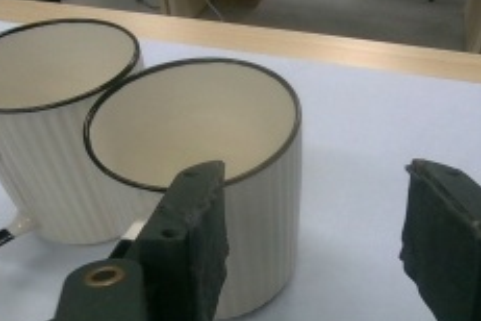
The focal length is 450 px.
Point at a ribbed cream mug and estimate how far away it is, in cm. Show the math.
Location: (28, 80)
Opposite edges: (5, 32), (28, 229)
Size in the image = sqrt((28 - 5)**2 + (229 - 32)**2) = 198 px
Physical size ~ 10.3 cm
Depth = focal length * physical size / size in the image = 450 * 10.3 / 198 = 23.4 cm
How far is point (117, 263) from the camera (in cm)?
7.0
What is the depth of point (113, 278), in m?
0.07
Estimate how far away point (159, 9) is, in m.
2.05
